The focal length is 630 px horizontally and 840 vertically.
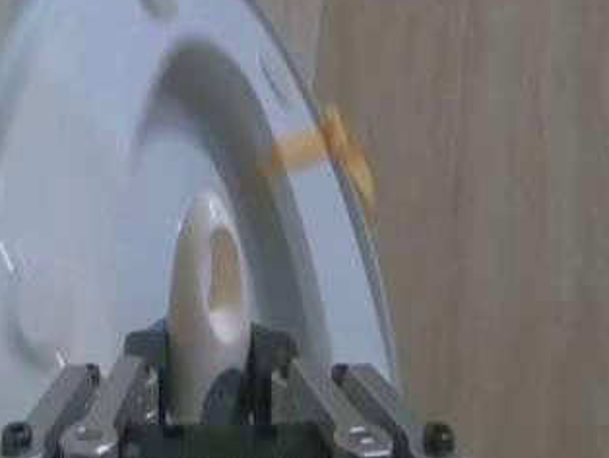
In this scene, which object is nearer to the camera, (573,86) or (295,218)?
(295,218)

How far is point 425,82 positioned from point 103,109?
0.643 meters

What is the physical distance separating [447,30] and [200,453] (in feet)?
2.798

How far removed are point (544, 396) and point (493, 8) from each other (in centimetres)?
38.0

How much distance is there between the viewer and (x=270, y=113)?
497 millimetres

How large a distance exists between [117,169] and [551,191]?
58.6cm

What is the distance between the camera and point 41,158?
0.992ft

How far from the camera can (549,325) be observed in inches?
29.86

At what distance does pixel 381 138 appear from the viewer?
3.096 ft

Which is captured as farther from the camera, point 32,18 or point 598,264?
point 598,264

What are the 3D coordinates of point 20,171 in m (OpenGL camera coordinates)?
(-0.140, 0.020, -0.288)

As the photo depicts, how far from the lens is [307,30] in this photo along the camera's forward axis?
1.017m

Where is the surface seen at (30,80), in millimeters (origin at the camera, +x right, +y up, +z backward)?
(-147, 59, -312)

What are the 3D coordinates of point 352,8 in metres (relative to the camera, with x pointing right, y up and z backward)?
(0.072, 0.268, -1.029)

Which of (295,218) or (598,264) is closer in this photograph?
(295,218)

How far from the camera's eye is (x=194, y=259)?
186mm

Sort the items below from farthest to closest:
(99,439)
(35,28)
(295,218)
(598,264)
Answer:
(598,264)
(295,218)
(35,28)
(99,439)

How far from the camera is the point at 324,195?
0.527 meters

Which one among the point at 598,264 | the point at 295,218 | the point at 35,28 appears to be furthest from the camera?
the point at 598,264

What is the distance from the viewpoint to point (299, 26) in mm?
1001

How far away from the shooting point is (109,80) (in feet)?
1.185

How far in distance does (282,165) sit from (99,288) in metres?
0.209

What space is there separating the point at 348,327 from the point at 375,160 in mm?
467
